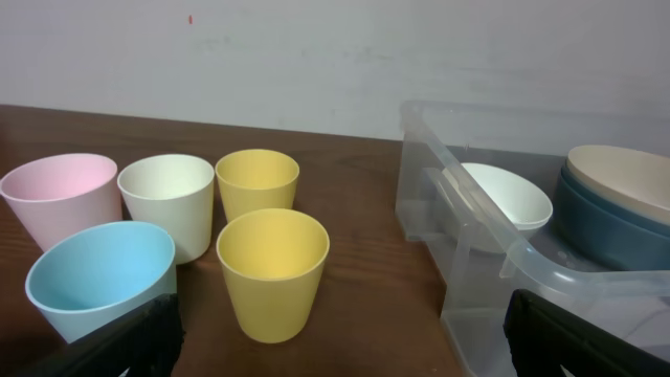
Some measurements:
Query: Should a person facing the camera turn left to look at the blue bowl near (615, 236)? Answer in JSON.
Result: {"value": "yes"}
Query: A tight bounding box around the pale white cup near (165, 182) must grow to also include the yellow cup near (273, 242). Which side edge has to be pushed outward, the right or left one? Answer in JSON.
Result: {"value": "right"}
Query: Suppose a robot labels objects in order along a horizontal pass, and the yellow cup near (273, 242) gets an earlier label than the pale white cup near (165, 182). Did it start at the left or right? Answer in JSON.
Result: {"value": "right"}
